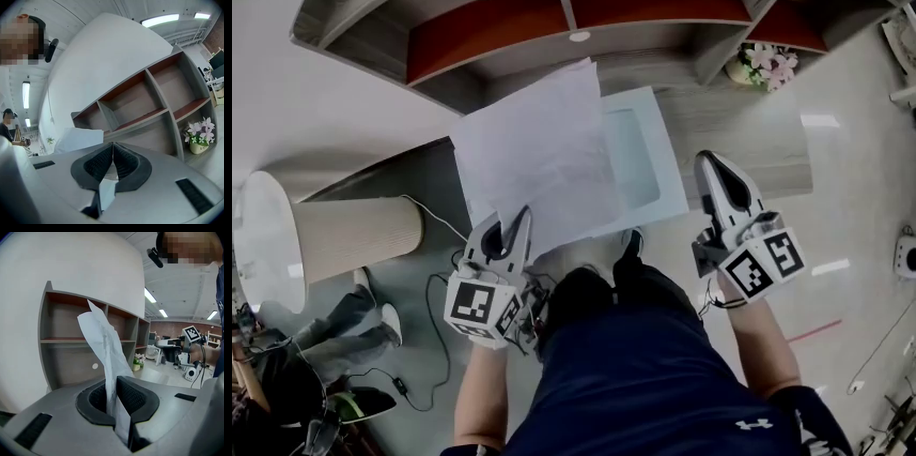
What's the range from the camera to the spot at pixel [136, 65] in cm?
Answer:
Approximately 39 cm.
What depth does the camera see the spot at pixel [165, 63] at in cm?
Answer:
Approximately 24 cm.
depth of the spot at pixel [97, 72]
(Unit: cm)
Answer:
Approximately 53 cm.
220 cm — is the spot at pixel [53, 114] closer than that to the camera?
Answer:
Yep.
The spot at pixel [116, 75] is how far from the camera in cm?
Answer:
Approximately 46 cm.
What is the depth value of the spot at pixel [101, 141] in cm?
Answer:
Approximately 25 cm.
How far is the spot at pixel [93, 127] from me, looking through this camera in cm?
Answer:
Approximately 59 cm.
